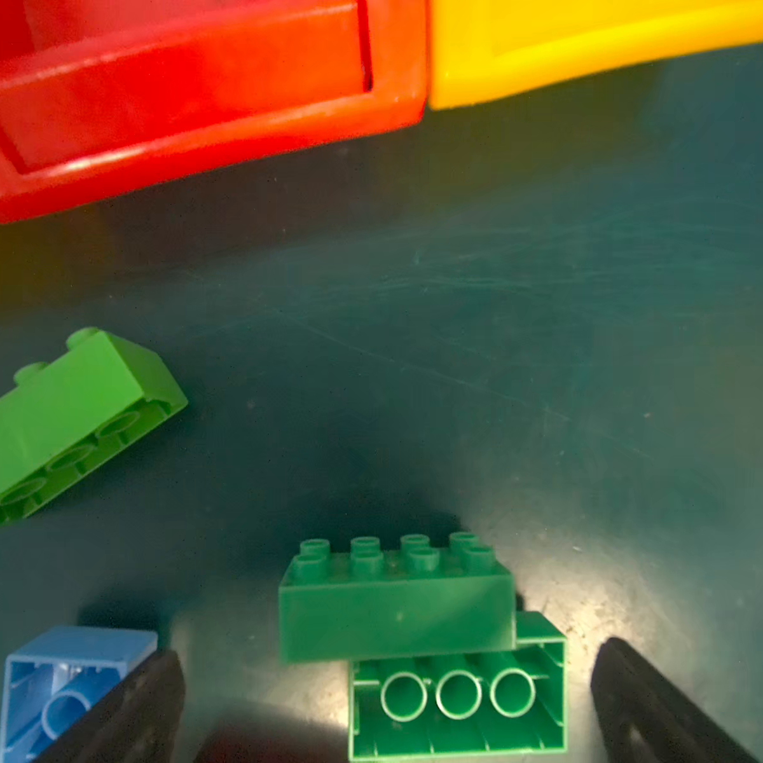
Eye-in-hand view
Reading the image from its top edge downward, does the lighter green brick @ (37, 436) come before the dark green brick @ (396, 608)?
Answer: yes
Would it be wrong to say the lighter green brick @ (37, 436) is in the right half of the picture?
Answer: yes
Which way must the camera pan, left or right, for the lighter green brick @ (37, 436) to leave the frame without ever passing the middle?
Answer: right
